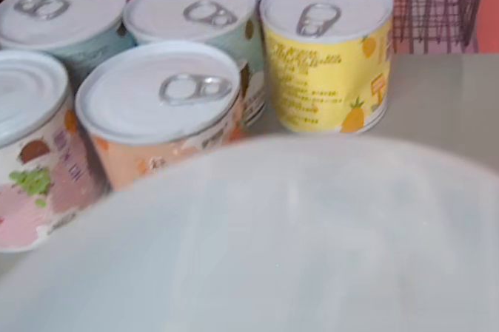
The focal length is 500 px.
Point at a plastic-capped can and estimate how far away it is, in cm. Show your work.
Position in the image: (329, 9)
Opposite edges: (266, 50), (392, 52)
Size in the image = sqrt((392 - 266)**2 + (52 - 50)**2) = 126 px
Actual size ~ 7.0 cm
Distance from the camera = focal length * actual size / size in the image = 500 * 7.0 / 126 = 27.8 cm
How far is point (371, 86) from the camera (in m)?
0.292
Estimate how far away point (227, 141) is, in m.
0.234
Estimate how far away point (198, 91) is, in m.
0.234
